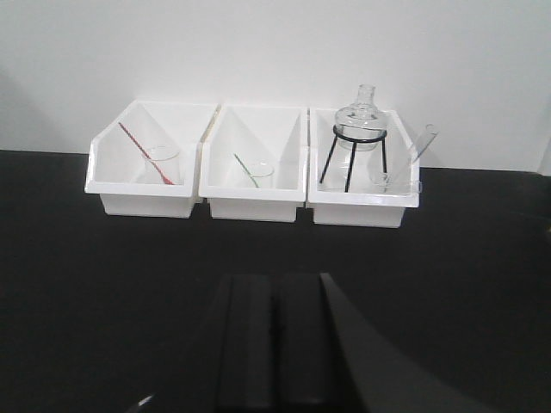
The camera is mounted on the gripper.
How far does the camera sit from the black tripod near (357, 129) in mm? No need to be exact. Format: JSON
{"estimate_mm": 611}
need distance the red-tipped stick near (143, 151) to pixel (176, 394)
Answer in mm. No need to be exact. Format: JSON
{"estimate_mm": 647}
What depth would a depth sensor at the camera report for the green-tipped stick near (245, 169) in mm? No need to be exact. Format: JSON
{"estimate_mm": 658}
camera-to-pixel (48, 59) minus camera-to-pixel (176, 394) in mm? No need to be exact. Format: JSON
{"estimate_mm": 668}
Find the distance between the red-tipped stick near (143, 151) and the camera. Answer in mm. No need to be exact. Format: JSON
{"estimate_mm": 678}
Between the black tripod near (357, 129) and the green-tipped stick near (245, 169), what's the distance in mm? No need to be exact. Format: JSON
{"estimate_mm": 180}
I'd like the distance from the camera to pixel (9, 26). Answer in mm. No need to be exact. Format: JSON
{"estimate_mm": 710}
